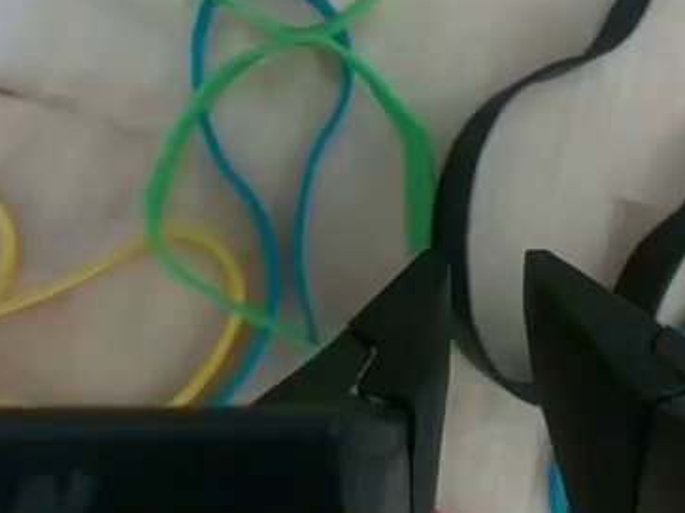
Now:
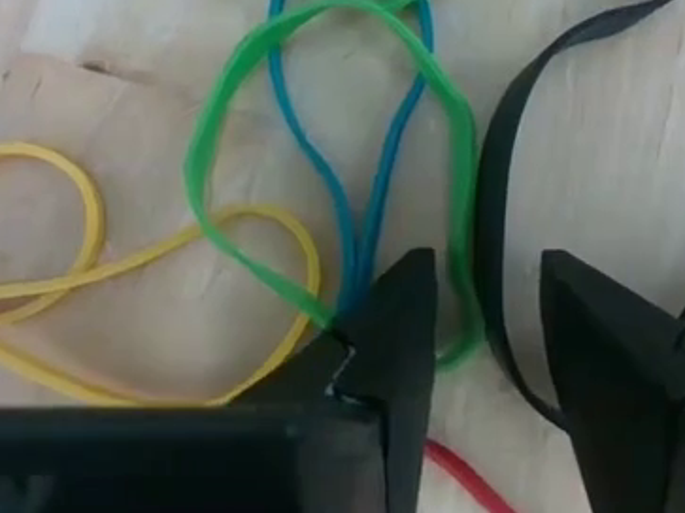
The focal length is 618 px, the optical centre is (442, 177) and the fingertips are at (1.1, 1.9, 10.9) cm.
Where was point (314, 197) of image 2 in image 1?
[234, 220]
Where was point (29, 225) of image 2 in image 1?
out of view
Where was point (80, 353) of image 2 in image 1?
out of view
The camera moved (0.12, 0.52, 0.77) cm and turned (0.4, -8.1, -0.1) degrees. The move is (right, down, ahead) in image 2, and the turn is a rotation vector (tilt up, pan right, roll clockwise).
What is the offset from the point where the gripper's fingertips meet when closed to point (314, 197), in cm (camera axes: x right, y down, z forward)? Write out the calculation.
Same point in image 1: (234, 220)
Lens distortion: small
Without the rotation = (234, 220) rotated by (-0.4, 8.1, 0.1) degrees = (327, 222)
Disparity in y = 222 - 197 = 25 px
Pixels from centre = 222 - 177 = 45 px
Depth = (focal length * move down - pixels from centre * move ahead) / disparity = (618 * 0.52 - 45 * 0.77) / 25 = (321.36 - 34.65) / 25 = 286.71 / 25 = 11.5 cm
Right of the camera = (x - centre x) * depth / focal length = (314 - 442) * 11.5 / 618 = -2.4 cm
Down from the camera = (y - centre y) * depth / focal length = (197 - 177) * 11.5 / 618 = 0.4 cm
Offset = (right, down, depth) - fingertips = (-2.4, 0.4, 11.5) - (1.1, 1.9, 10.9) = (-3.5, -1.5, 0.6) cm
Is that point where the fingertips would close? maybe
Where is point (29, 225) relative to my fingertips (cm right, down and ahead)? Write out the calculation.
Same point in image 1: out of view, so can't triangulate
Estimated depth: about 10.0 cm
Right of the camera = (x - centre x) * depth / focal length = (29 - 442) * 10.0 / 618 = -6.7 cm
Down from the camera = (y - centre y) * depth / focal length = (225 - 177) * 10.0 / 618 = 0.8 cm
Offset = (right, down, depth) - fingertips = (-6.7, 0.8, 10.0) - (1.1, 1.9, 10.9) = (-7.8, -1.1, -0.9) cm
Is that point where the fingertips would close? no
